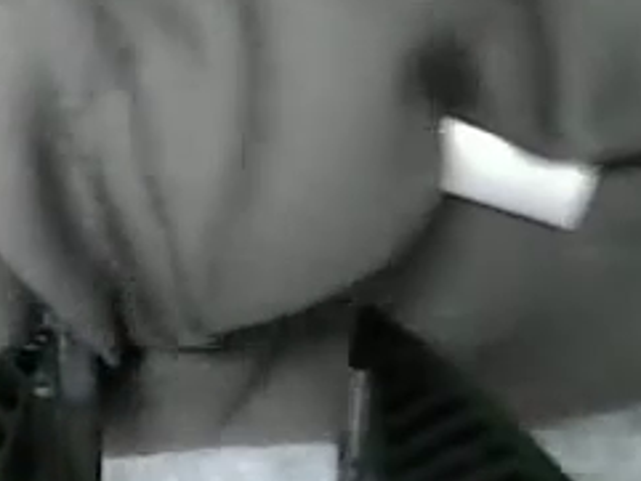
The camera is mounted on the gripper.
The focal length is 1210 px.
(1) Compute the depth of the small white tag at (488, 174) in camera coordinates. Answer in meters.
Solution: 0.12 m.
